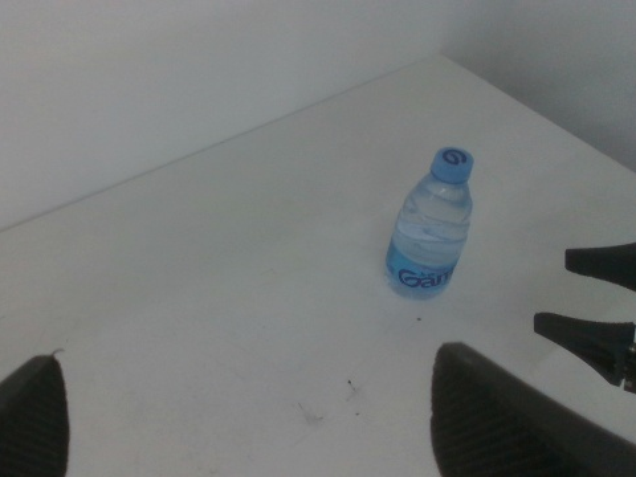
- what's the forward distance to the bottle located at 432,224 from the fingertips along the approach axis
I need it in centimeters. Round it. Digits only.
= 38
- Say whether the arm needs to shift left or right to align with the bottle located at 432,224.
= right
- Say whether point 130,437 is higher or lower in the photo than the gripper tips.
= lower
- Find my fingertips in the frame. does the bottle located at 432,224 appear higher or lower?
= higher
